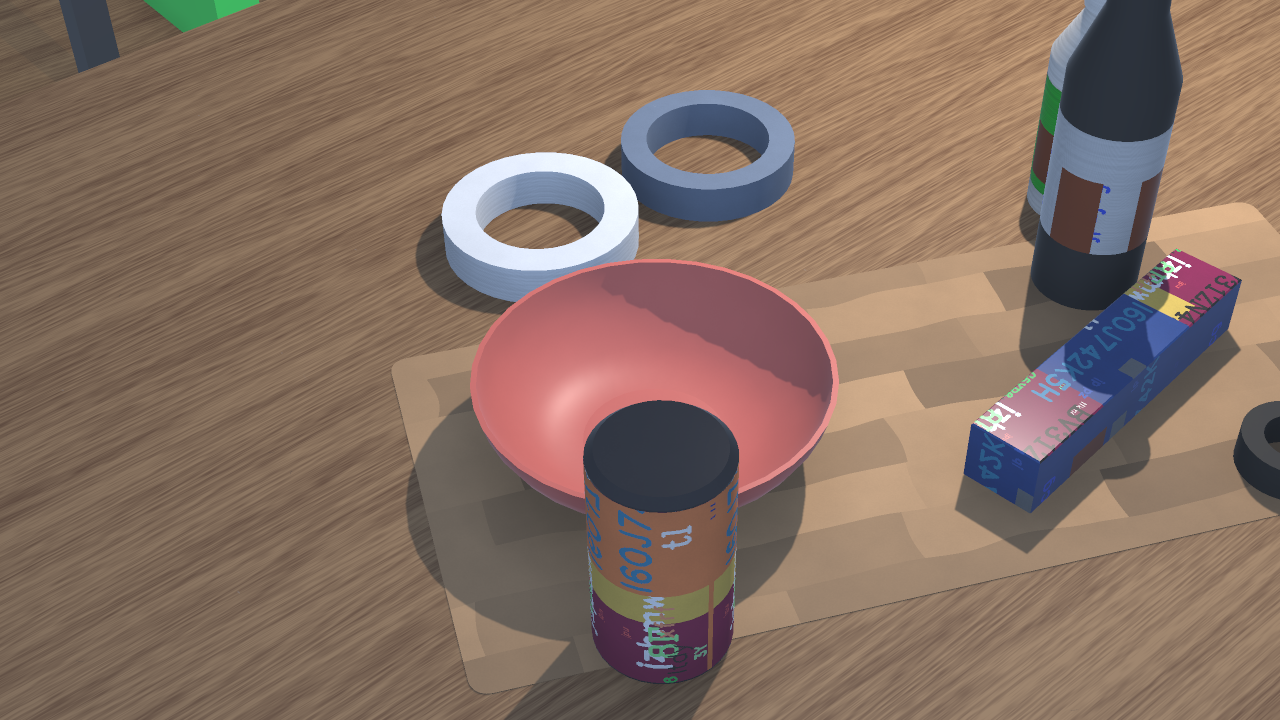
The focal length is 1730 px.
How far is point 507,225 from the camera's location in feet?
3.431

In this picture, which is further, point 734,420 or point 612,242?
point 612,242

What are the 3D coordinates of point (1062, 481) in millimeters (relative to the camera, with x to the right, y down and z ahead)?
(214, 61, 875)

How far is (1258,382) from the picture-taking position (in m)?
0.932

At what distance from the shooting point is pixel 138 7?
2918mm

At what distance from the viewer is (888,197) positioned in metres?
1.061

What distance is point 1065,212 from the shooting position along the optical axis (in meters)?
0.945

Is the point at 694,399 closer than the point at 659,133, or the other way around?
the point at 694,399

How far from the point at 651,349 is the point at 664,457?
22.3cm

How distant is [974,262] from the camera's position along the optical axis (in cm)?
101.2

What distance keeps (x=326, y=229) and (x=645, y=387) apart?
24.3 cm

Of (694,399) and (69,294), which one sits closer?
(694,399)

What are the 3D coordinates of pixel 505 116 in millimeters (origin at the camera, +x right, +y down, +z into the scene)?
(-88, -159, 1133)

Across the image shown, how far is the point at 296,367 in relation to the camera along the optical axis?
0.953 metres

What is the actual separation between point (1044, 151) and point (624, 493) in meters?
0.433

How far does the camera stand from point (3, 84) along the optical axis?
2.746 m

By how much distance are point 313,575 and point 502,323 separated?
16.4 centimetres
